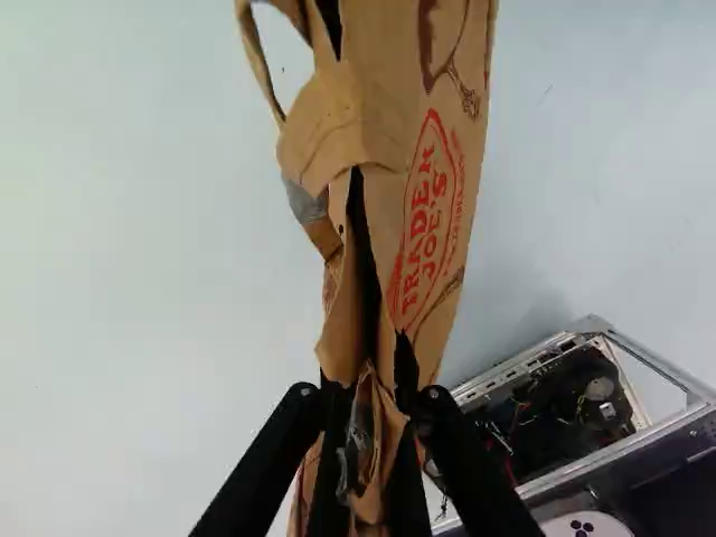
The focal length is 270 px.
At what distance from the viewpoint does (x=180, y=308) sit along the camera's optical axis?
687 mm

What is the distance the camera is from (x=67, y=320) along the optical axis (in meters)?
0.72

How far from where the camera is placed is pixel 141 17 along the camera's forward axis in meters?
0.50

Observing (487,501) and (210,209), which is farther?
(210,209)

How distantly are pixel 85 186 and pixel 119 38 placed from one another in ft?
1.07

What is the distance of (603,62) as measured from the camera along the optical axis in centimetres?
47.5

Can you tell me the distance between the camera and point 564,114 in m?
0.51

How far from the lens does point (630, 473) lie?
1.117ft

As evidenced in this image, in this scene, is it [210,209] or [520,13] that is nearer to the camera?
[520,13]

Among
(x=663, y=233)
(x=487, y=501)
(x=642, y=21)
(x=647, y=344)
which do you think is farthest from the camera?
(x=647, y=344)

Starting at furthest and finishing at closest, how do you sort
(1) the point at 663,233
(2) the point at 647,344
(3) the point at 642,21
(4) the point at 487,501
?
(2) the point at 647,344
(1) the point at 663,233
(3) the point at 642,21
(4) the point at 487,501

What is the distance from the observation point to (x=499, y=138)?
20.71 inches

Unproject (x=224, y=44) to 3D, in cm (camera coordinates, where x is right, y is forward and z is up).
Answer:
(-27.9, 51.0, 45.7)

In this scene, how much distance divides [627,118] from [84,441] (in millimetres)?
1727

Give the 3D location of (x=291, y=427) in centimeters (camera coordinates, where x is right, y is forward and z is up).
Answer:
(-3.1, 10.7, -6.0)

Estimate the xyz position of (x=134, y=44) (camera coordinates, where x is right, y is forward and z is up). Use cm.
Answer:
(-47.1, 51.7, 47.4)

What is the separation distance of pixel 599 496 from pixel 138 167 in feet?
3.35

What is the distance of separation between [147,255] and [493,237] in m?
0.82

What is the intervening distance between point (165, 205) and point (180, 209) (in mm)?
37

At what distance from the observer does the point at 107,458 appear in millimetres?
872

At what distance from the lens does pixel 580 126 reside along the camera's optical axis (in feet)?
1.67

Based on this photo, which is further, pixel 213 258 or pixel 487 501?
pixel 213 258

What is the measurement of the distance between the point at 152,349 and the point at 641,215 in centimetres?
122.9
